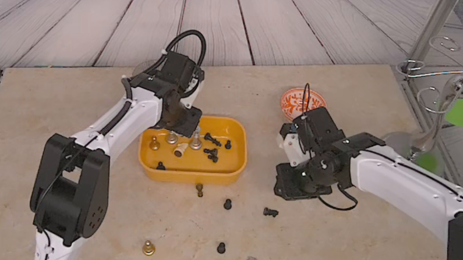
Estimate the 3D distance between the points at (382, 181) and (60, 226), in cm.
44.1
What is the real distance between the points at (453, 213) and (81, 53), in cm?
98.3
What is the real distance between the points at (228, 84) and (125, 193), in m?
0.422
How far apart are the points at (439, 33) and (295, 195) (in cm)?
67.2
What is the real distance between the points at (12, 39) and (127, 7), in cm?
33.4
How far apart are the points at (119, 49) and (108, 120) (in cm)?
59.1
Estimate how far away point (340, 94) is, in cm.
117.6
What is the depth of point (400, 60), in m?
1.253
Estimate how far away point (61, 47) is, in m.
1.214
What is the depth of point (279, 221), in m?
0.941
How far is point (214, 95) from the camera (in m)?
1.198
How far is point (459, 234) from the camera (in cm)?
46.0
